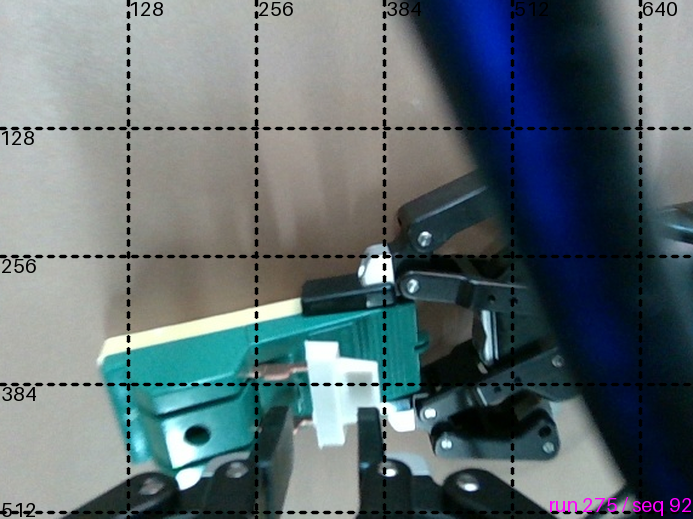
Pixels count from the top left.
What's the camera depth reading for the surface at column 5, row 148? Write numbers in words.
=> sixteen centimetres
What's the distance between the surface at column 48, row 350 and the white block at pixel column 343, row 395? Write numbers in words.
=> eleven centimetres
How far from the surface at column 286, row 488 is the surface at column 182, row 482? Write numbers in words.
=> four centimetres
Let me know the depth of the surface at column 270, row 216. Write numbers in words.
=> nineteen centimetres
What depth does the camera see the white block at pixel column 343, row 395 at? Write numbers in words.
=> seventeen centimetres
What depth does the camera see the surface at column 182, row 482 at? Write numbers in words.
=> sixteen centimetres
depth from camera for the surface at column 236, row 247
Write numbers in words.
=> nineteen centimetres
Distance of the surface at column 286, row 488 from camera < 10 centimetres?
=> no
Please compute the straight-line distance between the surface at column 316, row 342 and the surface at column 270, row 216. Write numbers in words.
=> five centimetres
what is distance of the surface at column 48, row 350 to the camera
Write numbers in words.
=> eighteen centimetres
